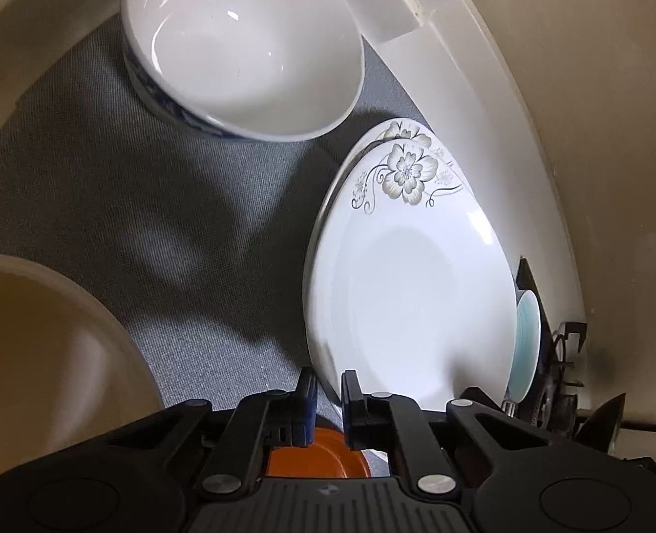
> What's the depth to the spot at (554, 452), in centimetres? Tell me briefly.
5.9 centimetres, roughly.
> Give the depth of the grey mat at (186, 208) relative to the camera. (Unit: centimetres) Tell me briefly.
Looks like 16.6 centimetres.
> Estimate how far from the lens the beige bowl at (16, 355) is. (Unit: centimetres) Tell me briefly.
Around 10.5 centimetres.
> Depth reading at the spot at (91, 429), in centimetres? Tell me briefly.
It's about 12.4 centimetres away.
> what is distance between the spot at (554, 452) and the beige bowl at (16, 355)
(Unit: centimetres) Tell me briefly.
Best guess: 17.9 centimetres.
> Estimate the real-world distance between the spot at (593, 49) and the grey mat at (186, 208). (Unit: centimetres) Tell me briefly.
It comes to 43.9 centimetres.
